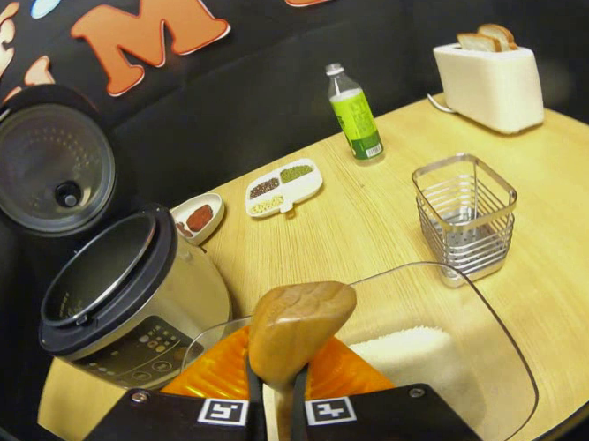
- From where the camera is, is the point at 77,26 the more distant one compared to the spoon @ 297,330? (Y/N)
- Y
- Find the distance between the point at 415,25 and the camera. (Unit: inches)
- 20.4 inches
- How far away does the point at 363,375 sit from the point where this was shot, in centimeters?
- 9.3 centimeters
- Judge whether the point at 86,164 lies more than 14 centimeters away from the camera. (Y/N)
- Y
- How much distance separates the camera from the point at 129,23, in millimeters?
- 431 millimeters
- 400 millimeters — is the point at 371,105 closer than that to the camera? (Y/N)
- N
